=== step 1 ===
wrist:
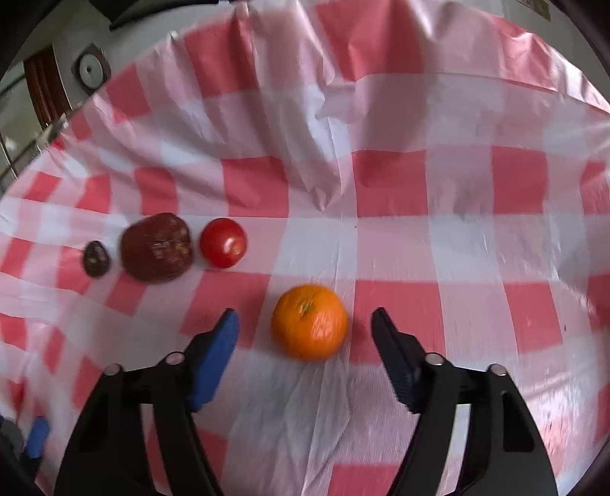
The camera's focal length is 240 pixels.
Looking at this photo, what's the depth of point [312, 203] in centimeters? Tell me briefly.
The camera is 18.9 centimeters from point [312, 203].
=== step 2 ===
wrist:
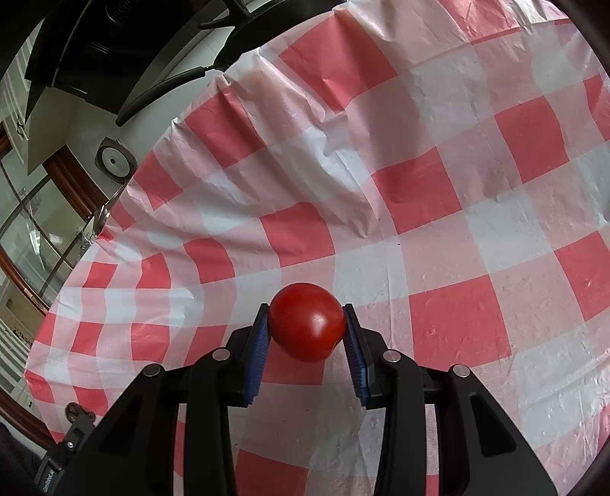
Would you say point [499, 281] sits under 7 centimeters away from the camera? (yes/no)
No.
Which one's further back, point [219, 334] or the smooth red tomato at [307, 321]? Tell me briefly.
Point [219, 334], I'd say.
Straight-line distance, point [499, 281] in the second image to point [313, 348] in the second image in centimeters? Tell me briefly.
About 11.7 centimeters.
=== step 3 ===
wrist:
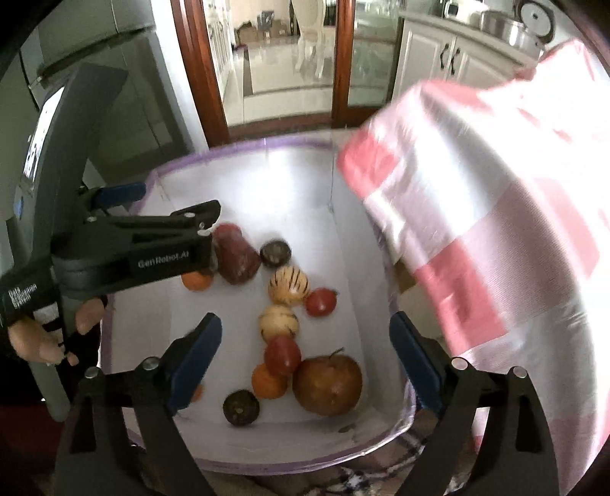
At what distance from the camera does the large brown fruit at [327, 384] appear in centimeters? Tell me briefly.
Close to 18.4 centimeters.
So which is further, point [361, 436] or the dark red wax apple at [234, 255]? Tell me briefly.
the dark red wax apple at [234, 255]
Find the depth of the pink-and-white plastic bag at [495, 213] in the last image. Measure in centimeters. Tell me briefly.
About 8.5 centimeters from the camera.
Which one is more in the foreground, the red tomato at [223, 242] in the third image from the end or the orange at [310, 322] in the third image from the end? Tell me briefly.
The orange sits closer.
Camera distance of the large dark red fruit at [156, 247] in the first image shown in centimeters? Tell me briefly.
Its depth is about 14.7 centimeters.
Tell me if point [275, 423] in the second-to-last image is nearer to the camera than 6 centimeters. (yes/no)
No.
